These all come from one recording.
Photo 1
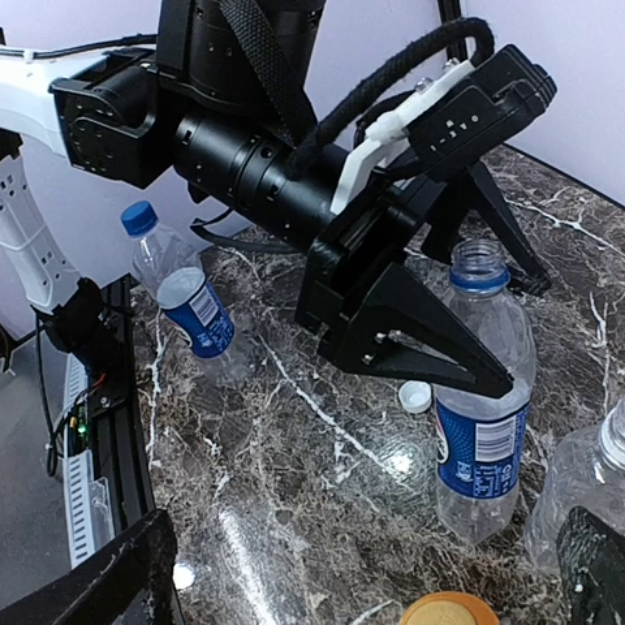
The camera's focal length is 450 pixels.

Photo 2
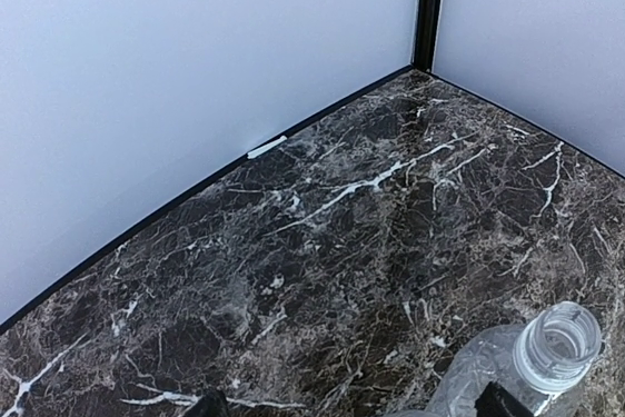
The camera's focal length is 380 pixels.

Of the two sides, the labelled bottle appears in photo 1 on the right.
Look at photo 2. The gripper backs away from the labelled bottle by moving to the left.
